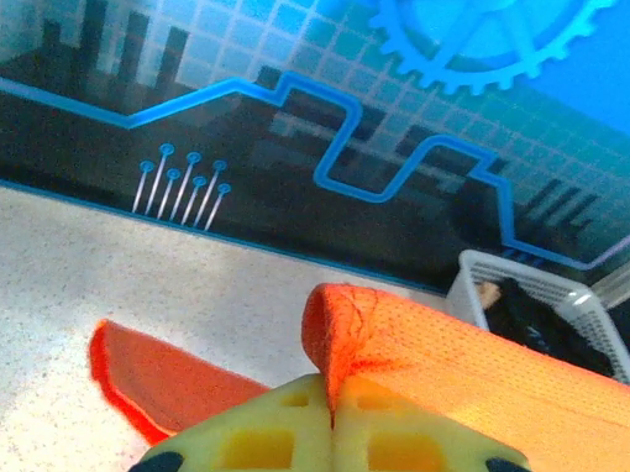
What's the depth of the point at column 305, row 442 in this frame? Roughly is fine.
Around 67 mm.
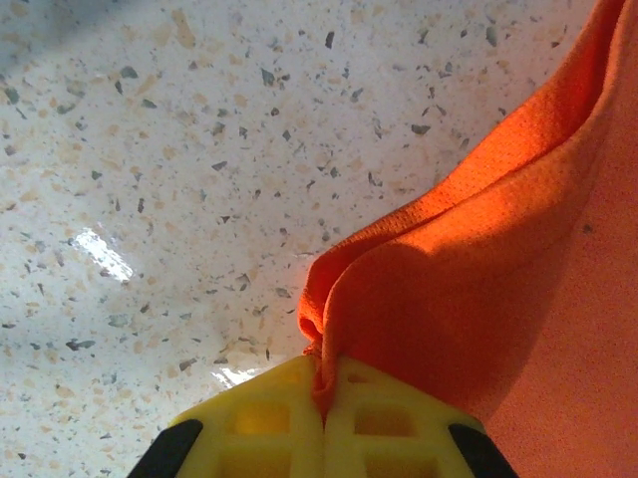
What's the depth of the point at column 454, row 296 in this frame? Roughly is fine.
Around 97 mm.
